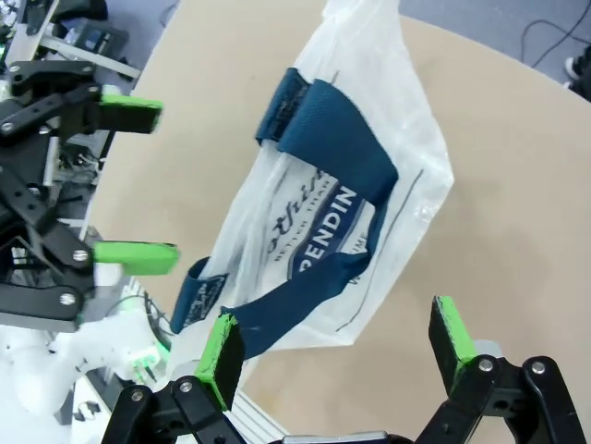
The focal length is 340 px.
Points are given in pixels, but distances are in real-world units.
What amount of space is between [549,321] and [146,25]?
244.9cm

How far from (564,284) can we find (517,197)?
11.5 centimetres

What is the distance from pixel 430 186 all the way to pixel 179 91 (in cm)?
52.8

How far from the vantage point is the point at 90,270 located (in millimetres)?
125

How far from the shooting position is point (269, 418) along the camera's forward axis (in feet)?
1.51

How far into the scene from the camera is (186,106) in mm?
604

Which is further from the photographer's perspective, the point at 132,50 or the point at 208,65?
the point at 132,50

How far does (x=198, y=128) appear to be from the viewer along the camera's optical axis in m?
0.58

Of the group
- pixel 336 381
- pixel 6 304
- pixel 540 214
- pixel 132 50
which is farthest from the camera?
pixel 132 50

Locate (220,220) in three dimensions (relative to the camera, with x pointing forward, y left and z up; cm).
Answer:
(53.3, 11.3, 1.9)

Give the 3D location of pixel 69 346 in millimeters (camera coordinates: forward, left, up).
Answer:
(562, 454, -234)

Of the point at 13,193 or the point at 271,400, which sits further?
the point at 271,400

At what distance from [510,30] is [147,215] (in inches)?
59.44

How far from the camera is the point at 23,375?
0.45 m

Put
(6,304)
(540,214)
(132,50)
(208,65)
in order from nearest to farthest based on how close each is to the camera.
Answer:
(6,304) < (540,214) < (208,65) < (132,50)

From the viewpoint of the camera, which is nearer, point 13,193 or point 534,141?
point 13,193

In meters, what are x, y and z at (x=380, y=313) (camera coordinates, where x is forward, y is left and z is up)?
(0.394, -0.110, -0.098)

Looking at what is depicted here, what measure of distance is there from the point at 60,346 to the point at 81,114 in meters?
0.61

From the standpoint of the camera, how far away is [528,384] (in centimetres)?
7.6

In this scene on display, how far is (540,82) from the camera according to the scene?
0.30m

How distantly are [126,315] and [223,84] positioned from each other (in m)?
0.56

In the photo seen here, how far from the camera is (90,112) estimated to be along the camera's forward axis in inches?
6.48

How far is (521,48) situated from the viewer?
3.257 ft
